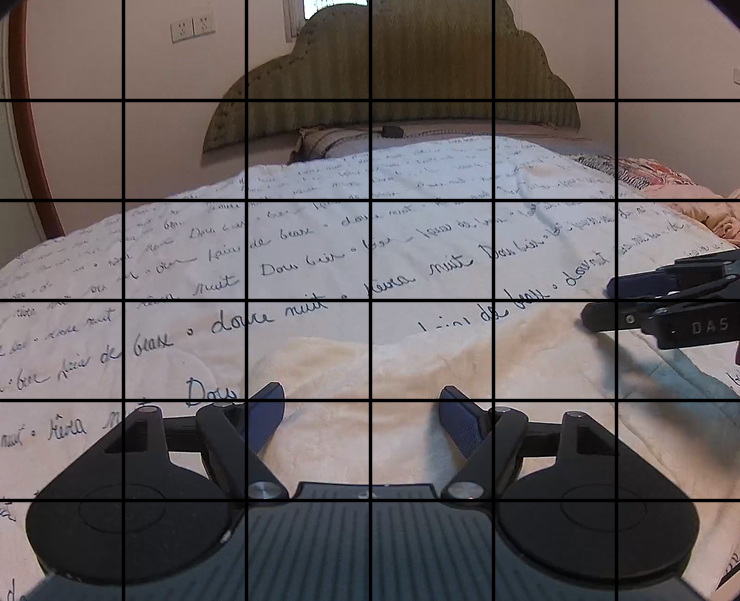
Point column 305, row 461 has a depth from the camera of 12.3cm.
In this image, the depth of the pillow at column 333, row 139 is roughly 105.3cm.
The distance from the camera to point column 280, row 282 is 29.6cm.
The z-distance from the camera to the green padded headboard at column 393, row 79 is 125.6cm.
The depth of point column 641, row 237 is 35.1cm.
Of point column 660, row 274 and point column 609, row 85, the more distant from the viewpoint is point column 609, row 85.
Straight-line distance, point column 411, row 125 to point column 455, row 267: 130.2cm.
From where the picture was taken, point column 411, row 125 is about 134.3cm away.
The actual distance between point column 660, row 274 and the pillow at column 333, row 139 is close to 108.0cm.
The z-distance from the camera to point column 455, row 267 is 29.6cm.
